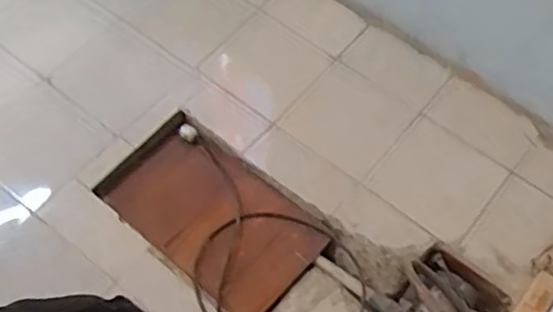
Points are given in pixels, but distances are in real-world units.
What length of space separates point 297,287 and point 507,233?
57.1 cm

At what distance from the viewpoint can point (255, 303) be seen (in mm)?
1560

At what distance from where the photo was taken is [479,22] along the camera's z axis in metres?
1.998

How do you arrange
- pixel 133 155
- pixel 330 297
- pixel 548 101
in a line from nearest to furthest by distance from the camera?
pixel 330 297
pixel 133 155
pixel 548 101

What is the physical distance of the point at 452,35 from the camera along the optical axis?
206.9 centimetres

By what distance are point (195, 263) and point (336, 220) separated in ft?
1.191

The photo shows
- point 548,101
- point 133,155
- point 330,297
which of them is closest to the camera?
point 330,297

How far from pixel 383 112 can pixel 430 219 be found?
0.334m

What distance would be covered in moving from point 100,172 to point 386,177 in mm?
739

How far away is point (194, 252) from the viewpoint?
1.640 metres

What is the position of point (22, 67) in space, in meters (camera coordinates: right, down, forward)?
(-0.698, -0.242, 1.846)

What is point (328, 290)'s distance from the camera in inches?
61.96

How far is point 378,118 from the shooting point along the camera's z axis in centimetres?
184.2

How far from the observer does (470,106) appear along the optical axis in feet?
6.183

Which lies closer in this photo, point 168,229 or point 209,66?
point 168,229

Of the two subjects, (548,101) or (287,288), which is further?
(548,101)

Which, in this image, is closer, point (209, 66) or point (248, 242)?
point (248, 242)

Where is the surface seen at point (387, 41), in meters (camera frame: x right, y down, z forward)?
(0.335, -0.345, 1.999)

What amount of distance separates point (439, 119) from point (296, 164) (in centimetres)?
44.1

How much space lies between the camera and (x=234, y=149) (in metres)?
1.760

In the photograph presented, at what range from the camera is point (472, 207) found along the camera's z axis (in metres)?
1.737

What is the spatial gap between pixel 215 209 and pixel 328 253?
0.302m

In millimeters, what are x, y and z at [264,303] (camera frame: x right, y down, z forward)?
(-29, 346, 1557)
